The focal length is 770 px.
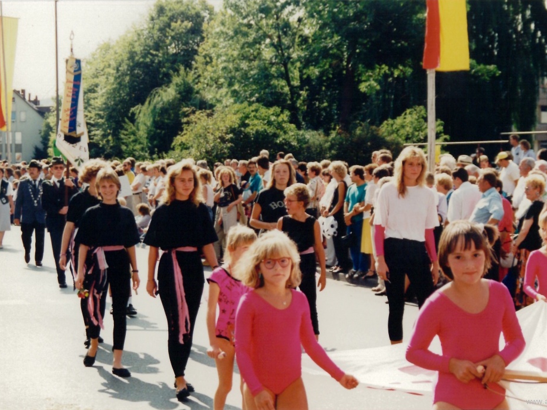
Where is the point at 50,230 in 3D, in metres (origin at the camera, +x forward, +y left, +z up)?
(12.99, 3.74, -0.44)

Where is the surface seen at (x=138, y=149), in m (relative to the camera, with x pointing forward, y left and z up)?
(53.87, 9.39, 3.84)

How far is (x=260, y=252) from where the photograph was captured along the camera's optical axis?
3.93m

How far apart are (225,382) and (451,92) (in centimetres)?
3165

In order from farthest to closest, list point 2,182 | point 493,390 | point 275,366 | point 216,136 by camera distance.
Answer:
point 216,136 → point 2,182 → point 275,366 → point 493,390

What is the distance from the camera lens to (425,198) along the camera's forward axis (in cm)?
684

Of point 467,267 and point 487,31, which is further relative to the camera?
point 487,31

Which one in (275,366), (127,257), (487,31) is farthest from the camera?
(487,31)

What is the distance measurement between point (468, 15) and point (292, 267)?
31776 mm

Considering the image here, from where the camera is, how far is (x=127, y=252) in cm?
747

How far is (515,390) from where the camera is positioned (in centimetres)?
327

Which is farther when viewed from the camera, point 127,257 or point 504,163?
point 504,163

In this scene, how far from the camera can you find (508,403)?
326 centimetres

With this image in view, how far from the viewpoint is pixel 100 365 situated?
24.8ft

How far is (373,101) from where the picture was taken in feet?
115

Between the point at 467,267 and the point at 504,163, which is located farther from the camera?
the point at 504,163

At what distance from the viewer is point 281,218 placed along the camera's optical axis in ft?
24.5

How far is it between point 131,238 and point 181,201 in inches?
49.2

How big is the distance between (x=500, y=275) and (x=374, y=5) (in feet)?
84.3

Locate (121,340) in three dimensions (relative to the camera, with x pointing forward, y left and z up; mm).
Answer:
(7202, 1416, -1264)

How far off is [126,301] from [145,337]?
1663mm

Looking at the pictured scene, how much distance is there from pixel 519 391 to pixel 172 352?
3632 millimetres

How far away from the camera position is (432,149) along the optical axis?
1244cm
